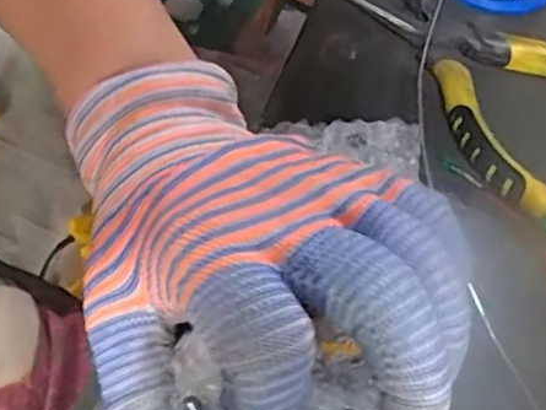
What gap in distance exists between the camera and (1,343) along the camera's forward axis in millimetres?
376

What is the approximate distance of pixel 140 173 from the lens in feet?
0.74

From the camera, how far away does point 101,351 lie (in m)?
0.22

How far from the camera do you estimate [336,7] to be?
346 mm

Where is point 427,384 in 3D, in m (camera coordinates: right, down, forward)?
(0.038, 0.044, 0.175)

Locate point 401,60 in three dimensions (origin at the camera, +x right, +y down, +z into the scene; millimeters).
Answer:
(62, -69, 333)

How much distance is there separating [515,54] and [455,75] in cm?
3.4

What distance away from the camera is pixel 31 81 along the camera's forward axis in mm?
1408

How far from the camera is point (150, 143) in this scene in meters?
0.23

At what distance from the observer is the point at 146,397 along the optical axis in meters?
0.21

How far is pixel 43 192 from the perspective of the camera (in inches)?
47.84

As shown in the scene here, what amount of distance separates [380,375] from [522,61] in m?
0.20

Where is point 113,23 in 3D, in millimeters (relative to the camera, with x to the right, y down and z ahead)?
(-59, -67, 266)

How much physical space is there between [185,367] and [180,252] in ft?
0.14

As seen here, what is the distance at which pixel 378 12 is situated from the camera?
0.34 meters

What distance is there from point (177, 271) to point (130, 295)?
0.03 metres
